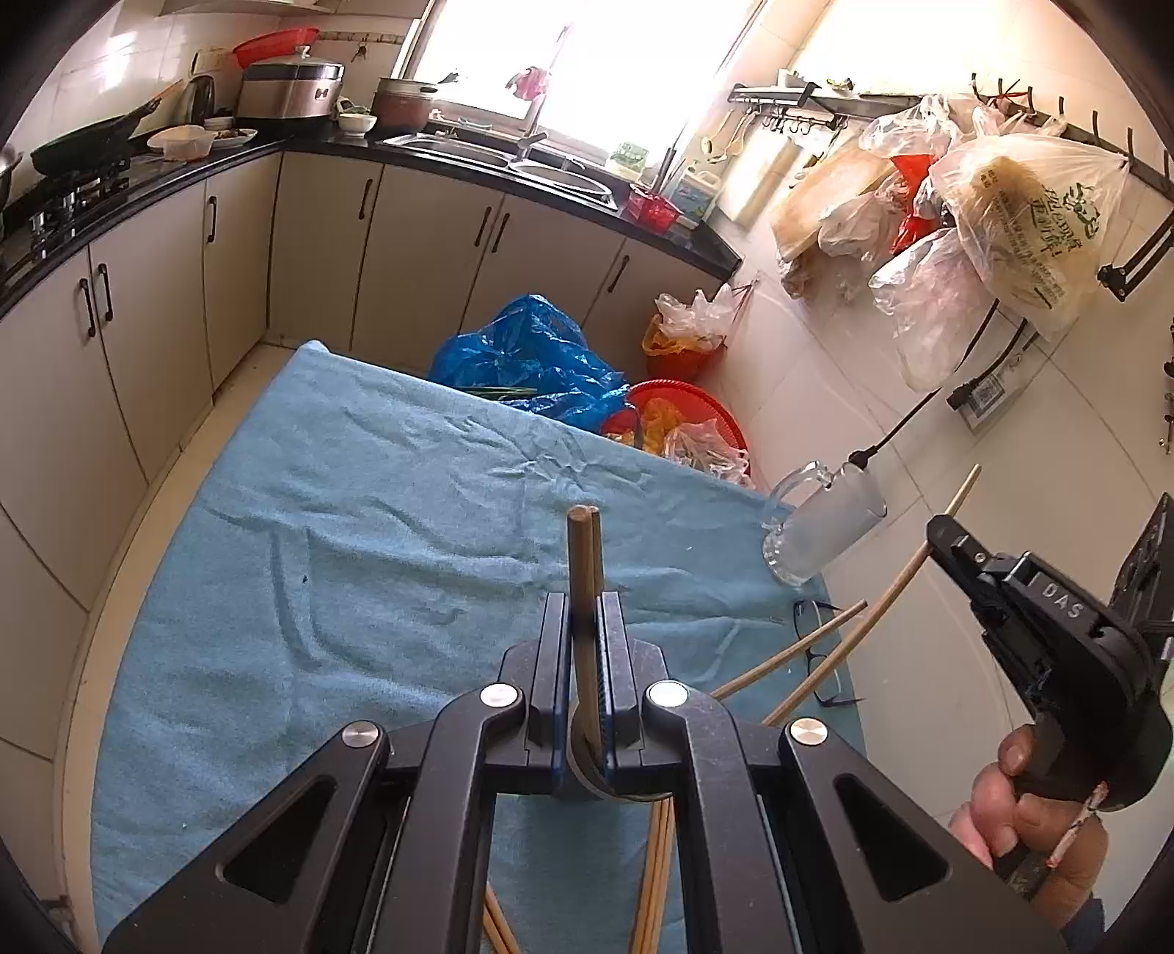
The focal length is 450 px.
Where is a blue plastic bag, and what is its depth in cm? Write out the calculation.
Location: (532, 346)
Edge pixels: (468, 333), (626, 383)
Apparent size = sqrt((626 - 468)^2 + (383 - 333)^2) = 166 px
Actual size: about 28.0 cm
Depth = focal length * actual size / apparent size = 450 * 28.0 / 166 = 75.9 cm
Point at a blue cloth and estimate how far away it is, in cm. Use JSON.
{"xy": [360, 558], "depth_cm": 31.2}
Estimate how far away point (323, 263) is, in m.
1.117
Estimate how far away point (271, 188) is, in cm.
86.4
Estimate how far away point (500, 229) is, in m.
1.109
